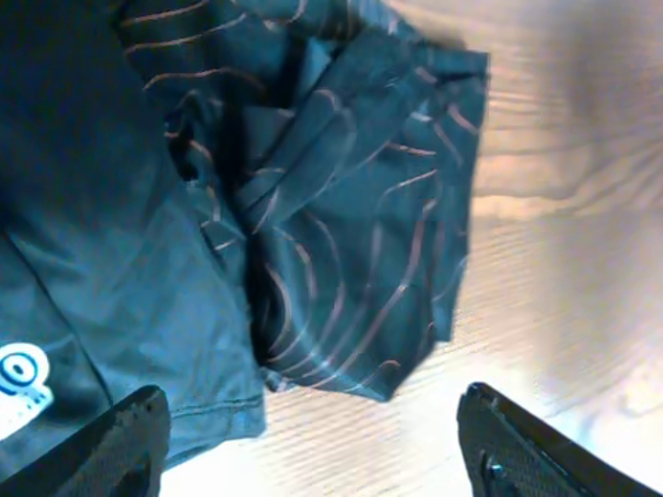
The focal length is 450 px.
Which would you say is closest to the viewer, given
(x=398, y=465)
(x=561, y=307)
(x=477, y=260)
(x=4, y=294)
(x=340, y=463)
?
(x=4, y=294)

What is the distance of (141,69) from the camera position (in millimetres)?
159

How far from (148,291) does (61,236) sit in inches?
1.34

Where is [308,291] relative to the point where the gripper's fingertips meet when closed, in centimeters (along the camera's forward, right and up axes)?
(8.2, -0.5, 1.7)

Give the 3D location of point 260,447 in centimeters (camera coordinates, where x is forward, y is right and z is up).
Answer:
(21.3, -3.4, -9.6)

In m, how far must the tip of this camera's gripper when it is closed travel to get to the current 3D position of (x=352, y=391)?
0.110

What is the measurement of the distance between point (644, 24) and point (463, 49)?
255 mm

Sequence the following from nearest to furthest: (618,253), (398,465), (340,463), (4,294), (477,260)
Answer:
(4,294), (340,463), (398,465), (477,260), (618,253)

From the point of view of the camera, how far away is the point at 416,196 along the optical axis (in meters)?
0.215

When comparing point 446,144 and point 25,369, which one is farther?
point 446,144

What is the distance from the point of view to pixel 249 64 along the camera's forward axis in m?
0.179

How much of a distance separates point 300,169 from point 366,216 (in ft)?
0.143

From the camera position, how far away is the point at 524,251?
0.327m

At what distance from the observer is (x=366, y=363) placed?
0.199m

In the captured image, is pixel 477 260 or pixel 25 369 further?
pixel 477 260

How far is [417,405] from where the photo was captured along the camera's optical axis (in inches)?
10.83

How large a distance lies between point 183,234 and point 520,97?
25.9 cm

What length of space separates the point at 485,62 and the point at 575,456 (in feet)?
0.818

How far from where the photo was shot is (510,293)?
322mm

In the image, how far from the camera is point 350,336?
0.630 ft

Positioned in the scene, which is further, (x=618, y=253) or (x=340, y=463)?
(x=618, y=253)

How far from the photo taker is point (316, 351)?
0.601ft

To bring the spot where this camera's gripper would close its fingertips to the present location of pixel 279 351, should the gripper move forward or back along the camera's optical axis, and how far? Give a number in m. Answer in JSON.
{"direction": "forward", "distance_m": 0.087}

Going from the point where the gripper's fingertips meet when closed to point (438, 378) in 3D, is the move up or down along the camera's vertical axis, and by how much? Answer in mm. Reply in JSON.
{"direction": "down", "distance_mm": 48}

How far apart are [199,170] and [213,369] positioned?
7.9 cm

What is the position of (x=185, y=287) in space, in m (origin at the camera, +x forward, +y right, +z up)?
(0.163, -0.054, -0.014)

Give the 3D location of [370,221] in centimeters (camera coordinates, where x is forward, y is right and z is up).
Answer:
(19.6, 1.7, 1.2)
